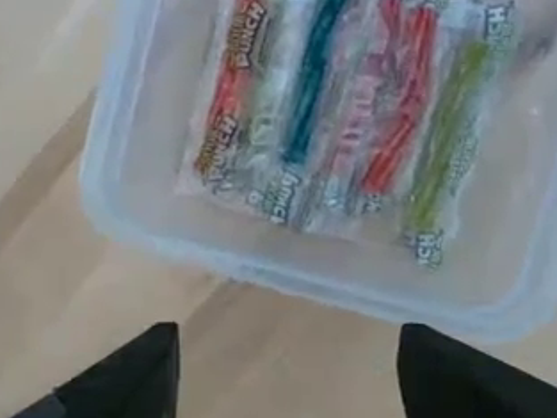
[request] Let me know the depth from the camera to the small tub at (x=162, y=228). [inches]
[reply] 11.0 inches
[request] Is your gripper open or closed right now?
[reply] It is open, with a wide gap between the fingers.
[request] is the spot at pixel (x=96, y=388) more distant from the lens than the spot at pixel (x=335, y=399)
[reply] No
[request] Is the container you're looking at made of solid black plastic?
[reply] No, it's clear, translucent plastic.
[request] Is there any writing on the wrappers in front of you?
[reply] Yes, there is lettering printed on them.
